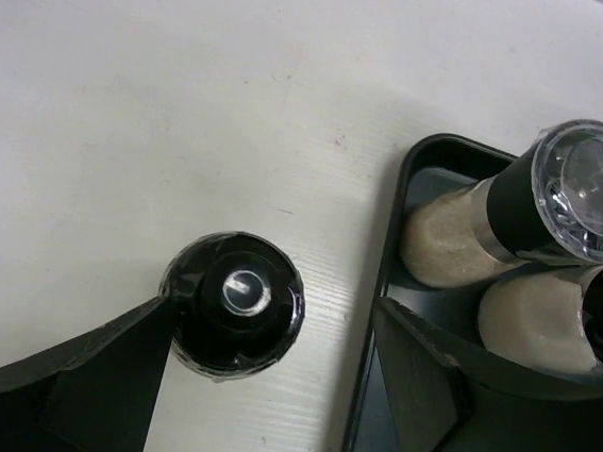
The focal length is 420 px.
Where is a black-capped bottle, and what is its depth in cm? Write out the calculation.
Position in the image: (234, 301)
Endpoints: (220, 234), (249, 374)
Size in pixels = √((249 − 220)² + (374 − 234)²) = 143 px
True size ≈ 5.6 cm
Distance from the camera = focal length × true size ÷ size in pixels = 420 × 5.6 ÷ 143 = 16.4 cm
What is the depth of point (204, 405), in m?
0.255
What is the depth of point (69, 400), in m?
0.080
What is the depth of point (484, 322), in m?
0.285
